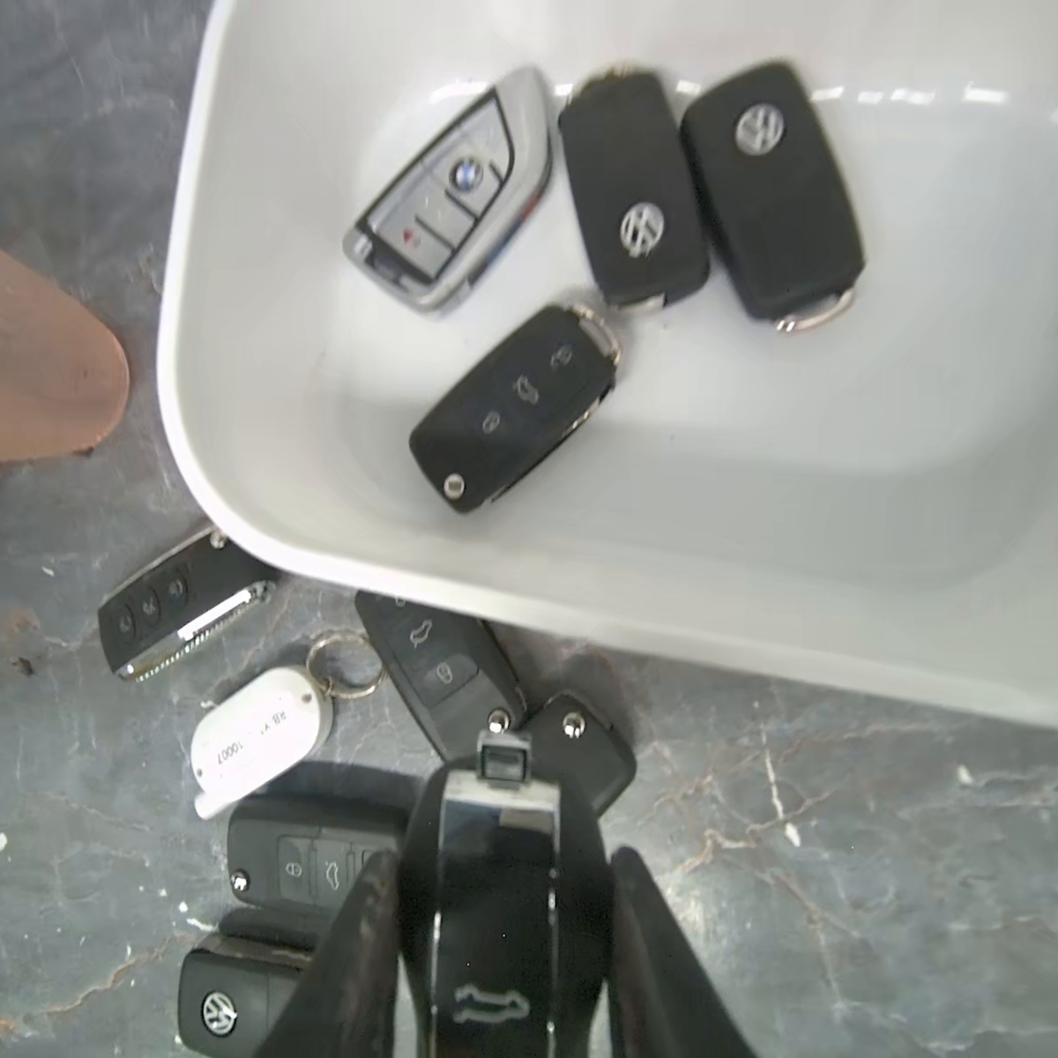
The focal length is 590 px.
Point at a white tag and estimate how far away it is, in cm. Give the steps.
Pixel: (264, 729)
Edge pixels: (225, 700), (276, 776)
Size in the image = √((276 - 225)² + (776 - 700)²) = 92 px
Actual size ≈ 3.1 cm
Distance from the camera = focal length · actual size / size in the image = 590 · 3.1 / 92 = 19.9 cm
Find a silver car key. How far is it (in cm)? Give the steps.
Pixel: (428, 236)
Edge pixels: (383, 286), (547, 111)
Size in the image = √((547 - 383)² + (286 - 111)²) = 240 px
Actual size ≈ 7.1 cm
Distance from the camera = focal length · actual size / size in the image = 590 · 7.1 / 240 = 17.5 cm
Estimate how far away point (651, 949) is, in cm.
7.1
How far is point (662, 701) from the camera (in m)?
0.184
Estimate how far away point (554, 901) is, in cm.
8.1
